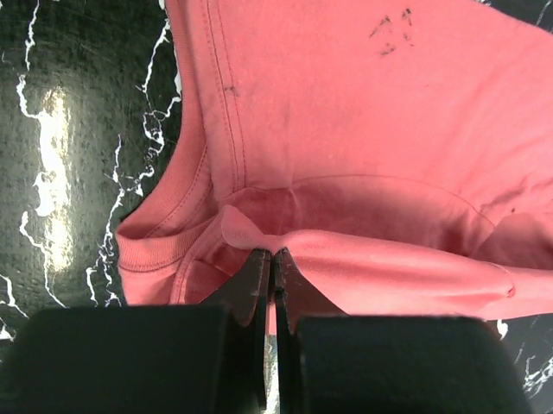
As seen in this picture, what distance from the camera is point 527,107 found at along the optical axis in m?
0.238

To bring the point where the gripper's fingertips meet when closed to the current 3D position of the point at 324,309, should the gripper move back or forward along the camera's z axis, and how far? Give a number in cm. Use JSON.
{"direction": "back", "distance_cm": 6.9}

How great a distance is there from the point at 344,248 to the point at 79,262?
0.150 metres

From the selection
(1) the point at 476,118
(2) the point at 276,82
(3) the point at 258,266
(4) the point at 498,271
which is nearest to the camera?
(3) the point at 258,266

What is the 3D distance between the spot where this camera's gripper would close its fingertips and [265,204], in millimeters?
55

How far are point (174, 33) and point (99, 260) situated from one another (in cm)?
12.8

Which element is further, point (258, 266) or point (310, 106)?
point (310, 106)

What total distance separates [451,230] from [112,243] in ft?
0.777

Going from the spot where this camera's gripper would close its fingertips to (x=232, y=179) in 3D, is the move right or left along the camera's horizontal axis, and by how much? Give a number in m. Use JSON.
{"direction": "left", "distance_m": 0.024}

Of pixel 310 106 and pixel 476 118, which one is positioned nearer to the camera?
pixel 310 106

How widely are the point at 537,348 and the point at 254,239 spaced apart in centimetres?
44.7

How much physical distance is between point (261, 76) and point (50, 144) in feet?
0.360

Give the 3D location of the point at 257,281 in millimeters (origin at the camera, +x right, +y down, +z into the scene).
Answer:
(-6, 21, 98)

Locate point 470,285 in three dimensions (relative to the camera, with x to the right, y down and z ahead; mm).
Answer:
(148, 58, 256)

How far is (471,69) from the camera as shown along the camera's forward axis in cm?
21.9

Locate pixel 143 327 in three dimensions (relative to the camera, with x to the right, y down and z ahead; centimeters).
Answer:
(-1.3, 1.2, 3.3)

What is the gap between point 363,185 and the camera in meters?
0.223

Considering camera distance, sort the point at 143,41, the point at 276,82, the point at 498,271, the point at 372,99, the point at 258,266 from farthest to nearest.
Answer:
the point at 498,271, the point at 372,99, the point at 276,82, the point at 143,41, the point at 258,266

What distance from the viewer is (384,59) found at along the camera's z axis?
19.7 centimetres

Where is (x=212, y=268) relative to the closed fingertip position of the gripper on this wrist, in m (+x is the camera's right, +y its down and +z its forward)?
(-0.035, 0.014, 0.040)

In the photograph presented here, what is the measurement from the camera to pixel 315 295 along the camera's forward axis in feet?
0.291

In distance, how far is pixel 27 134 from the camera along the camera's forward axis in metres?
0.156

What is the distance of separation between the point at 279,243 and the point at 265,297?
63 mm

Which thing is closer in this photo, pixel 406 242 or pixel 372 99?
pixel 372 99

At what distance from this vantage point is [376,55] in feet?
0.639

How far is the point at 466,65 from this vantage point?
21.6 cm

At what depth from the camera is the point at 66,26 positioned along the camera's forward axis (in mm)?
146
